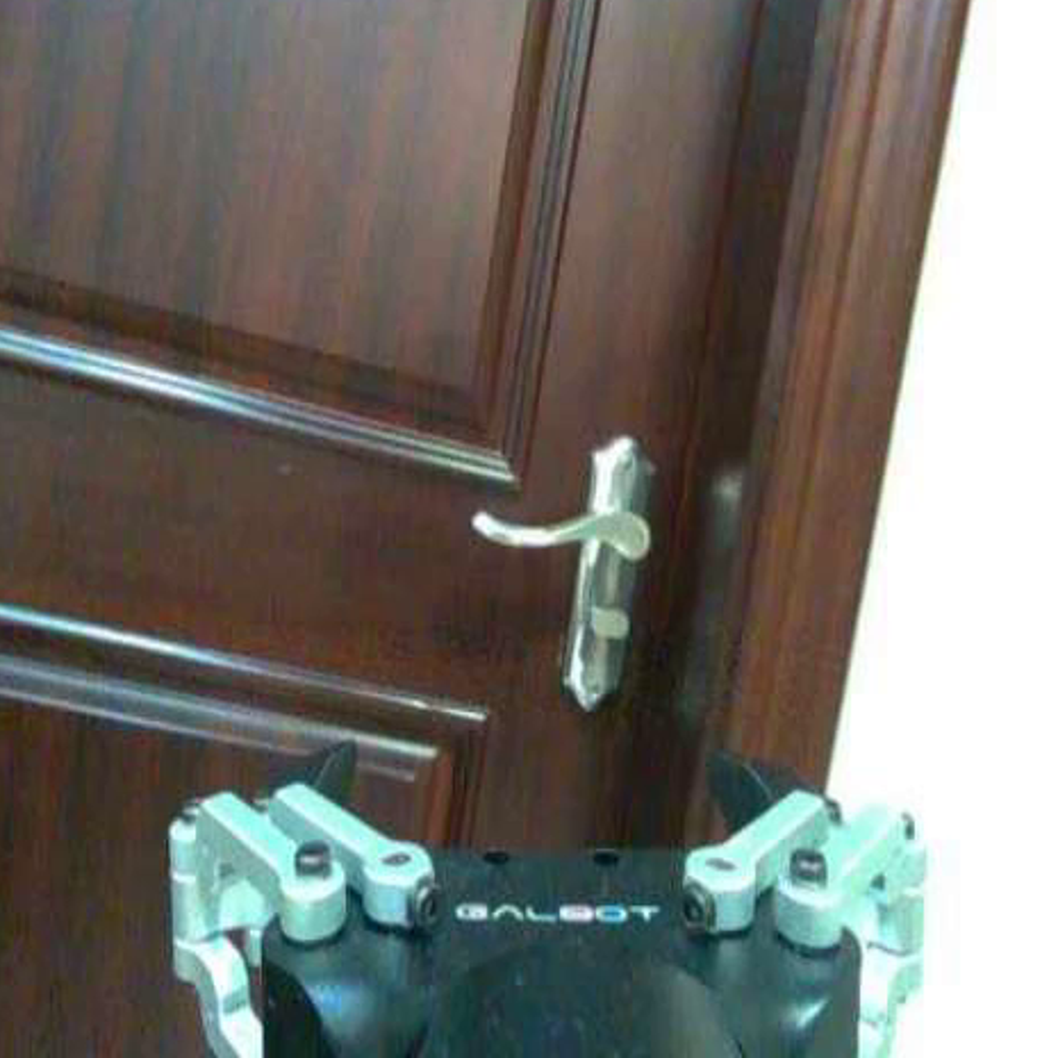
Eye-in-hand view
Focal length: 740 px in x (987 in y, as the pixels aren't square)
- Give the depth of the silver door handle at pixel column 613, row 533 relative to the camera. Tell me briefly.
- 19.5 inches or so.
